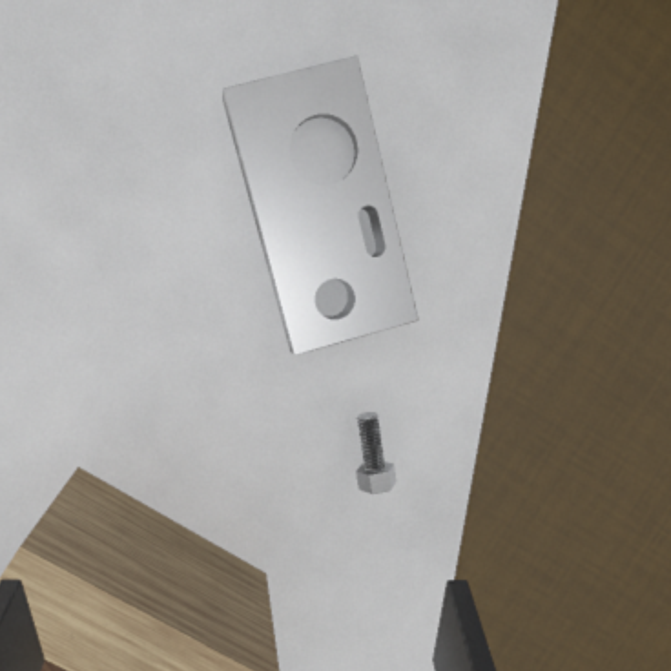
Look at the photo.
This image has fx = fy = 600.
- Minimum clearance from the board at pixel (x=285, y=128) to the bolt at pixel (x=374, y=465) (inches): 1.1
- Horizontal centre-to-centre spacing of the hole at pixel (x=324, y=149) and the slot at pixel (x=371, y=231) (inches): 1.2
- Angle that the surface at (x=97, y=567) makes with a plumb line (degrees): 0
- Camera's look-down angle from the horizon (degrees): 78
